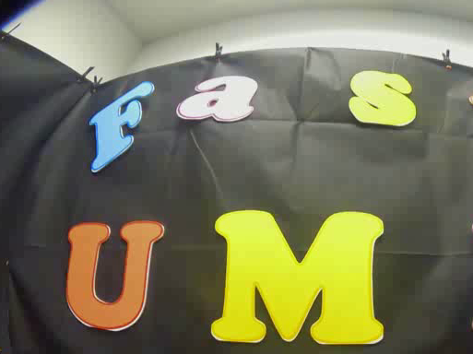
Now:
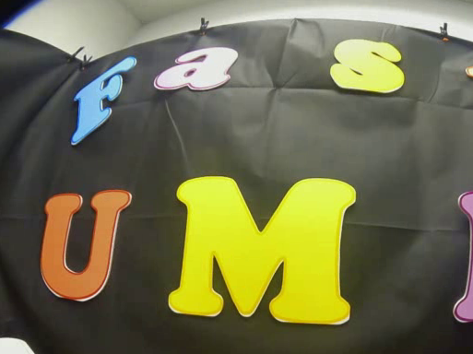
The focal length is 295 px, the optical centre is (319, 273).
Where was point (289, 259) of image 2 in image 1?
[327, 287]
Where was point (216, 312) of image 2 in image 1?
[259, 339]
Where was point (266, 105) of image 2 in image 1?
[291, 139]
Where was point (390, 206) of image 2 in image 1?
[413, 235]
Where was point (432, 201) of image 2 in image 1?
[449, 228]
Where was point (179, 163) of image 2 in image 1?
[212, 196]
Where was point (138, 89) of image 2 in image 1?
[160, 117]
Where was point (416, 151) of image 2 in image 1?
[431, 182]
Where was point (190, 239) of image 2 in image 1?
[231, 270]
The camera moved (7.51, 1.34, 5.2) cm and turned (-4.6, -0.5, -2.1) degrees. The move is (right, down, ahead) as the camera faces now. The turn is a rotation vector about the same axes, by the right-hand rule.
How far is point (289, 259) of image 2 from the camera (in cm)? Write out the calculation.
In image 1: (327, 287)
Lens distortion: small
Without the rotation = (327, 287) rotated by (4.6, 0.5, 2.1) degrees = (329, 264)
Parallax in x = 329 − 289 = 40 px
Pixels from centre = 329 − 319 = 10 px
Depth = (focal length × move right − pixels from centre × move ahead) ÷ parallax = (295 × 7.51 − 10 × 5.2) ÷ 40 = (2215.45 − 52) ÷ 40 = 2163.45 ÷ 40 = 54.1 cm
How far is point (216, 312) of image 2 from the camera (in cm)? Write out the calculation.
In image 1: (259, 339)
Lens distortion: too large to triangulate
Depth by eye ≈ 52.7 cm
